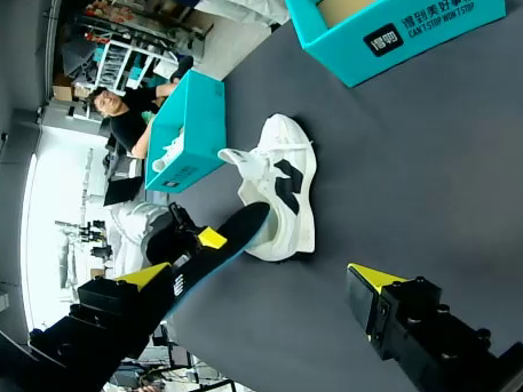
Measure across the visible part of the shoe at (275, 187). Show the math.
Real size ≈ 13.9 cm
Edges: (240, 198), (313, 177)
Size in the image = √((313 - 240)² + (198 - 177)²) = 76 px
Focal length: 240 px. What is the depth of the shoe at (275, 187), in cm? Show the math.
Distance = focal length × real size / size in the image = 240 × 13.9 / 76 = 43.9 cm
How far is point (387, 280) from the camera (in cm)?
8.0
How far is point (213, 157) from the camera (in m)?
0.656
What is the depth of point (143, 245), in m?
0.380
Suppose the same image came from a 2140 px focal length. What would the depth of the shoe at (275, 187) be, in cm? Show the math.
Distance = focal length × real size / size in the image = 2140 × 13.9 / 76 = 391.4 cm
